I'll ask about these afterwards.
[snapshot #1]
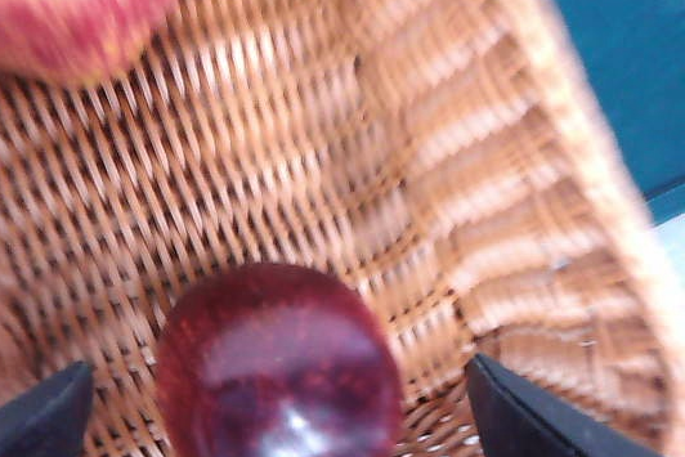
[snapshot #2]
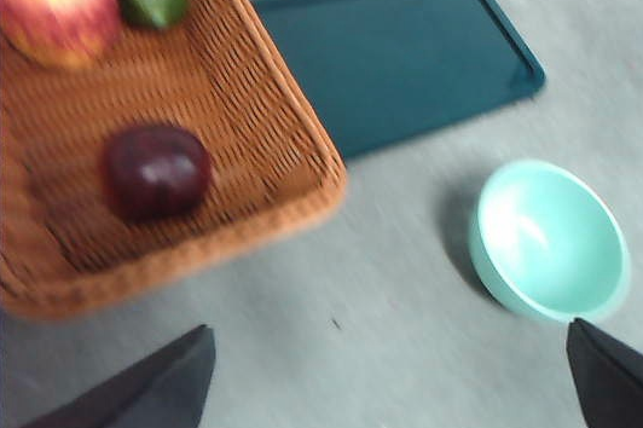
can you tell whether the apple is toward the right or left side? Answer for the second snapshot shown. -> Left
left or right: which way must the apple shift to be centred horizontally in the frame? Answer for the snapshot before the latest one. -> Right
